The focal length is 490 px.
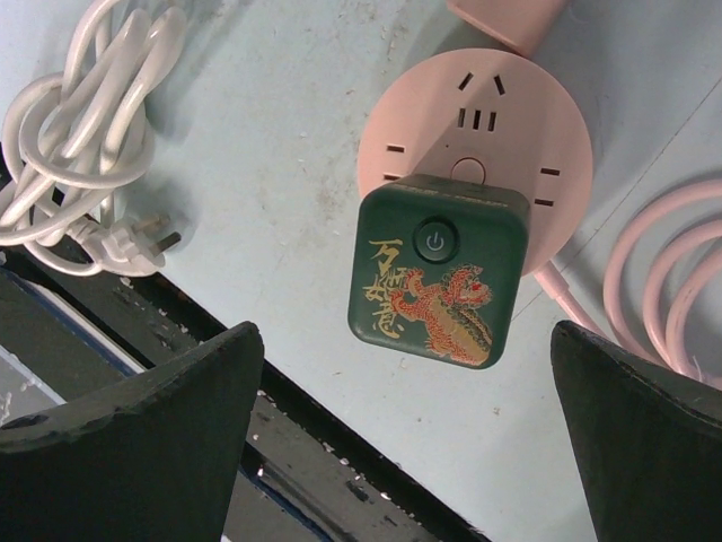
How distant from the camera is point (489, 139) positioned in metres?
0.196

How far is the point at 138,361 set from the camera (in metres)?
0.341

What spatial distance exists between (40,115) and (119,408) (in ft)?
0.773

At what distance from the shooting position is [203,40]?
260 millimetres

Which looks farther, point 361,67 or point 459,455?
point 459,455

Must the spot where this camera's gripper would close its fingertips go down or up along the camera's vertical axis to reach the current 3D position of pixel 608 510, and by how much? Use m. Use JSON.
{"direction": "down", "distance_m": 0.035}

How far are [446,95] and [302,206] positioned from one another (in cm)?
10.3

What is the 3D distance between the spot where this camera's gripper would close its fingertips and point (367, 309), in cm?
2.4

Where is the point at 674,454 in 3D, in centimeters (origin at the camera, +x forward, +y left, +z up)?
(7.4, -5.1, -3.0)

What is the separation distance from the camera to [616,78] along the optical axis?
0.197 metres

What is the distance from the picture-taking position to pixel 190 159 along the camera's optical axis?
28.4 centimetres

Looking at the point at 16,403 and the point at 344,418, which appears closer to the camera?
the point at 344,418

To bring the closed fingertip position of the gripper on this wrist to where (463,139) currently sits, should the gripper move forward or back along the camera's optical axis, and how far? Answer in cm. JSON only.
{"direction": "forward", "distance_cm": 5.0}

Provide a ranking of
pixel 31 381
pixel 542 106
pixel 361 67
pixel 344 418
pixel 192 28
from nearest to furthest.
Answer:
1. pixel 542 106
2. pixel 361 67
3. pixel 192 28
4. pixel 344 418
5. pixel 31 381

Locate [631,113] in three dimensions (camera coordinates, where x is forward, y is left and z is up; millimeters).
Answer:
(198, -117, 68)

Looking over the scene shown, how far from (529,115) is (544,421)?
0.521 feet

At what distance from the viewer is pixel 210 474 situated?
116 mm

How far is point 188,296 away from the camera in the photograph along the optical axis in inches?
12.34

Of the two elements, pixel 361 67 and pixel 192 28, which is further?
pixel 192 28

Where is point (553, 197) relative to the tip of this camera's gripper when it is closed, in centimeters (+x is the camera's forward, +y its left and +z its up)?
(4.4, -6.5, 4.8)

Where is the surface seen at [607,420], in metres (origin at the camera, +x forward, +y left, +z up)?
(0.101, -0.054, -0.033)

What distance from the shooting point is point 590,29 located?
196 millimetres

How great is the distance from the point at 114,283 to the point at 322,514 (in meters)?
0.201

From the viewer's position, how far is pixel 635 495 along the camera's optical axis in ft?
0.288

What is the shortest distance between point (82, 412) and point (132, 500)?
17mm

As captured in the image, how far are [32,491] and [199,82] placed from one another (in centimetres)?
24.5

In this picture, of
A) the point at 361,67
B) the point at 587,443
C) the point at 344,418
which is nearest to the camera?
the point at 587,443
